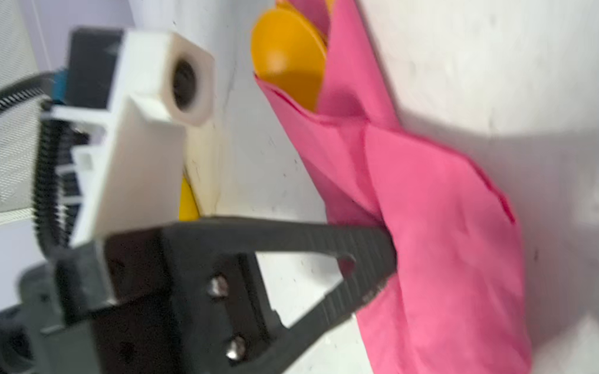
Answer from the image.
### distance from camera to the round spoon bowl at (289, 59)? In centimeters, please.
About 16.2 centimeters from the camera.

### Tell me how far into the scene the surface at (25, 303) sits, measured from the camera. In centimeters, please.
I'd say 13.0 centimeters.

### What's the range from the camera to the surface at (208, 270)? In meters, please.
About 0.144 meters.

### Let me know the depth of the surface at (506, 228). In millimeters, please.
Maybe 97 millimeters.

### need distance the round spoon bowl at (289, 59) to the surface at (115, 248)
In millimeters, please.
It comes to 89 millimeters.

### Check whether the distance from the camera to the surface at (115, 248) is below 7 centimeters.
No

